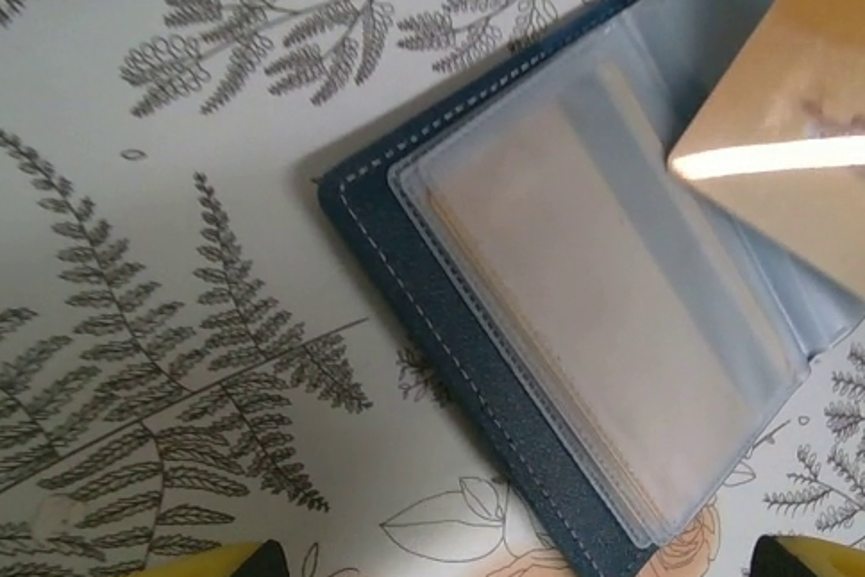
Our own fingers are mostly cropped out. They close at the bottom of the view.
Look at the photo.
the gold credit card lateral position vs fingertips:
3.0 inches right.
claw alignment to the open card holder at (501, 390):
0.1 inches left and 0.0 inches up.
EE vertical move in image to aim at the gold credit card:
Up.
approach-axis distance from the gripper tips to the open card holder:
1.8 inches.
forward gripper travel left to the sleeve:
2.4 inches.
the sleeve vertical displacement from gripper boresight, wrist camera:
0.4 inches up.
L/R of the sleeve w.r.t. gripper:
Right.
